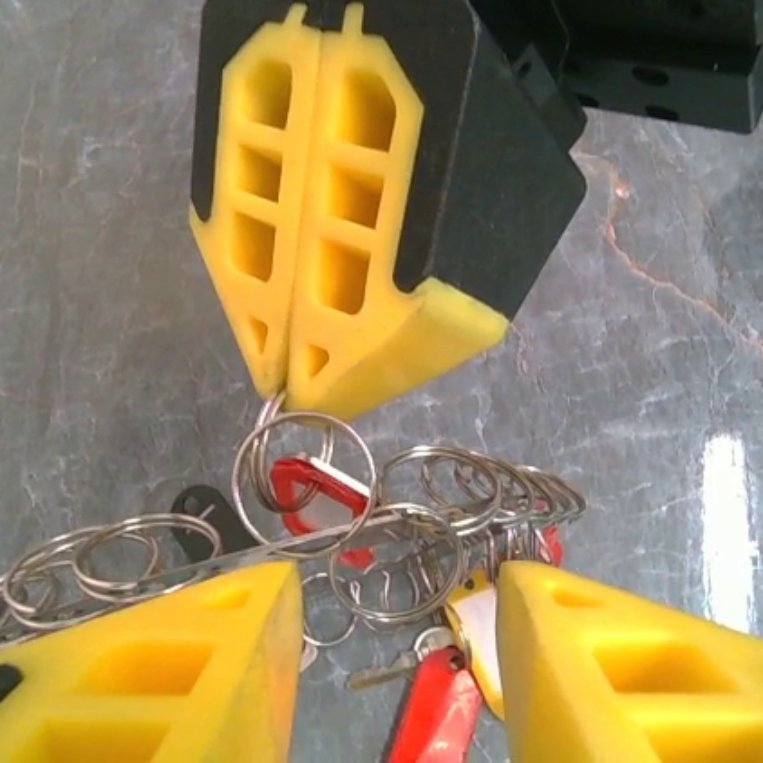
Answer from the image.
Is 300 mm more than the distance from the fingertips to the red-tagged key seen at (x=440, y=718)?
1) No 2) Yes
2)
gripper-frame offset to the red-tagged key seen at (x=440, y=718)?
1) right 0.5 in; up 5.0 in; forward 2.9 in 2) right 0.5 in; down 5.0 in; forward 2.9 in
2)
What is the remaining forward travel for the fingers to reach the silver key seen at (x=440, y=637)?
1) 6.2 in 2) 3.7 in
2)
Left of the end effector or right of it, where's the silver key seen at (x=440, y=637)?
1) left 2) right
2)
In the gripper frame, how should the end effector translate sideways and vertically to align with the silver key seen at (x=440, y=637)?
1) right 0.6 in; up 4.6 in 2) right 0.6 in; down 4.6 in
2)
